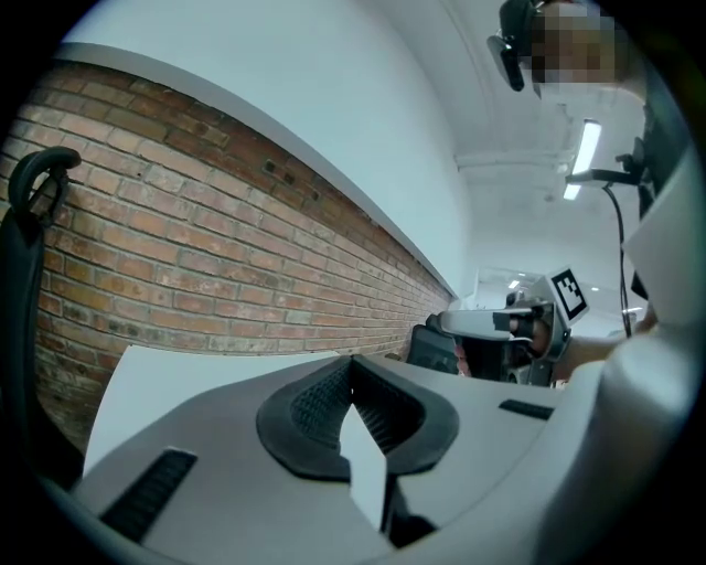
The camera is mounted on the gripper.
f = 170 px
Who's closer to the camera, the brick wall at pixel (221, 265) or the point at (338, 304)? The brick wall at pixel (221, 265) and the point at (338, 304) differ in depth, and the closer of them is the brick wall at pixel (221, 265).
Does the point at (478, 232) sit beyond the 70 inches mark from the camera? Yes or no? yes
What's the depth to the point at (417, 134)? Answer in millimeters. From where the picture was taken, the point at (417, 134) is about 782 millimeters away.
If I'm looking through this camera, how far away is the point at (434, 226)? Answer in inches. The estimated depth of the point at (434, 226) from the camera is 44.6 inches.
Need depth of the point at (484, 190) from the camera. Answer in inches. The depth of the point at (484, 190) is 81.8 inches.
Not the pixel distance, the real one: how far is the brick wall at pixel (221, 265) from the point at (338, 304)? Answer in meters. Measured point to point, the brick wall at pixel (221, 265) and the point at (338, 304) are 0.493 meters apart.
